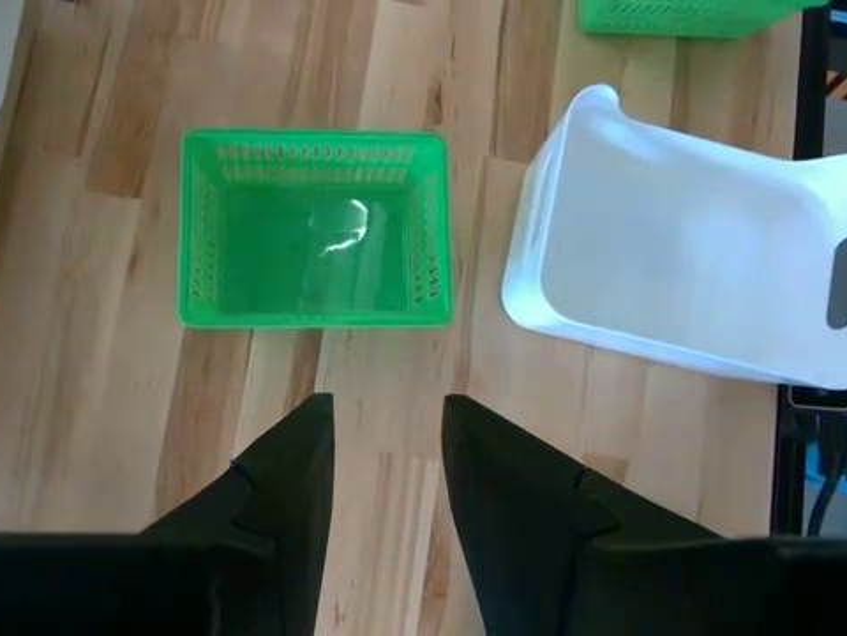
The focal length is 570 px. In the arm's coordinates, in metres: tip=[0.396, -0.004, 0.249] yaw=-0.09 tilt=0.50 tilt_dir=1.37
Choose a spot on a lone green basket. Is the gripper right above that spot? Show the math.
Lone green basket: pixel (314, 230)
Where the gripper would land: (340, 414)
Offset right in the picture ≈ -0.017 m
Offset up in the picture ≈ 0.120 m
Picture right, in the arm's axes = (cos(yaw), sin(yaw)) = (cos(-0.09), sin(-0.09)) = (0.996, -0.090)
Picture up, in the arm's axes = (-sin(yaw), cos(yaw)) = (0.090, 0.996)
Move = offset right * picture right + offset up * picture up = -0.017 * (0.996, -0.090) + 0.120 * (0.090, 0.996) = (-0.006, 0.121) m
New position = tip + move = (0.396, -0.004) + (-0.006, 0.121) = (0.390, 0.117) m
Distance to move = sqrt((-0.006)^2 + 0.121^2) = 0.121 m
Lined up (within 0.02 m)? 0.121 >= 0.02, so no
